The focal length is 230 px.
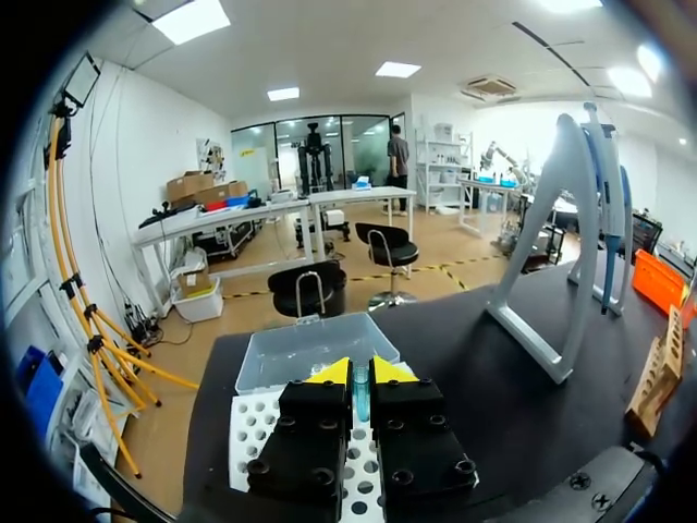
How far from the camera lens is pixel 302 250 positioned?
2790 mm

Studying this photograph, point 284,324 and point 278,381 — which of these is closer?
point 278,381

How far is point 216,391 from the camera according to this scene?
0.195m

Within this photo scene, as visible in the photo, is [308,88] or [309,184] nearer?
[309,184]

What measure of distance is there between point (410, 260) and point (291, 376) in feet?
3.964

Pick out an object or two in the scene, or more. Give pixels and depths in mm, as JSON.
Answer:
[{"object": "white tip box", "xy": [256, 437], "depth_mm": 102}]

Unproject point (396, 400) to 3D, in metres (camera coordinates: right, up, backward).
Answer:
(0.013, -0.045, -0.072)

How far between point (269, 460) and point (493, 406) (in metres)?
0.211

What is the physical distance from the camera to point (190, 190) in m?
2.078

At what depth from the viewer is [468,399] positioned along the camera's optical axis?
0.183m

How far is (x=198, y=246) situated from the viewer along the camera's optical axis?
235.2cm

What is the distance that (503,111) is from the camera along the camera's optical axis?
3354 millimetres

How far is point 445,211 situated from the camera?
4.105 m

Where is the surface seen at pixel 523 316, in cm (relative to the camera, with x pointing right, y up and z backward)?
(24.5, -6.6, -28.0)

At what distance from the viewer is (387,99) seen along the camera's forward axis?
419.5 centimetres

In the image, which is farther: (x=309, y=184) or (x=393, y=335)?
(x=309, y=184)

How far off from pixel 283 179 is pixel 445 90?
4.193m

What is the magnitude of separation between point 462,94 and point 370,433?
4.891 meters
